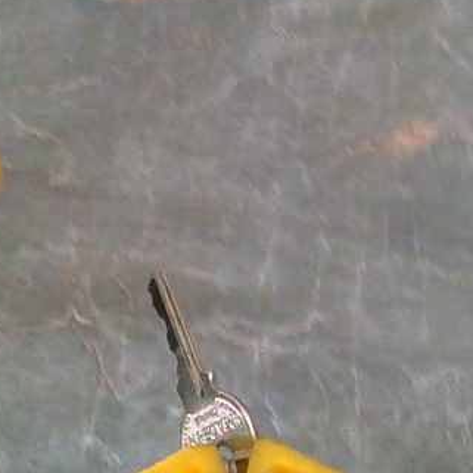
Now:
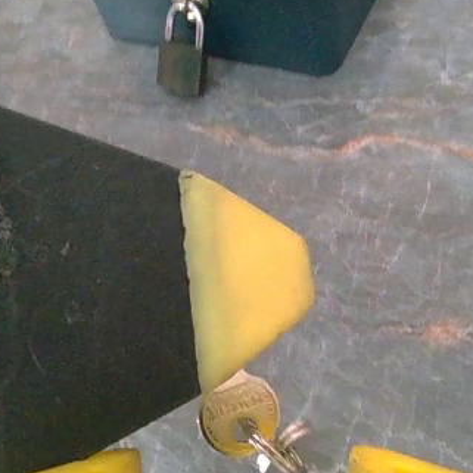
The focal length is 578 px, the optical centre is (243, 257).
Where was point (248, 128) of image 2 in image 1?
out of view
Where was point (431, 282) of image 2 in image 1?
[387, 84]
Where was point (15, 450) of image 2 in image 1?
moved
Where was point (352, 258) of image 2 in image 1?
[295, 85]
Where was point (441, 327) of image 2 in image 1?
[406, 133]
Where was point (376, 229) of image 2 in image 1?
[316, 43]
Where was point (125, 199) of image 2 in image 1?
moved
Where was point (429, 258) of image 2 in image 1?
[381, 58]
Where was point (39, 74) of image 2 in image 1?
out of view
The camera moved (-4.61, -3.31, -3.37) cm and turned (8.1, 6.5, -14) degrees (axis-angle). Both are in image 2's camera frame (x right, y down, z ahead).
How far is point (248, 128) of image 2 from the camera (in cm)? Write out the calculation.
In image 1: out of view, so can't triangulate
Depth ≈ 33.0 cm
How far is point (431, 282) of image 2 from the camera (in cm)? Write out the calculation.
In image 1: (387, 84)
Lens distortion: small
Without the rotation = (387, 84) rotated by (-8.1, -6.5, 14) degrees = (342, 202)
Disparity in x = 342 - 431 = -89 px
Pixels from centre = 342 - 243 = 99 px
Depth = (focal length * move right - pixels from centre * move ahead) / disparity = (578 * (-4.61) - 99 * (-3.37)) / (-89) = (-2664.58 - (-333.63)) / (-89) = -2330.95 / (-89) = 26.2 cm
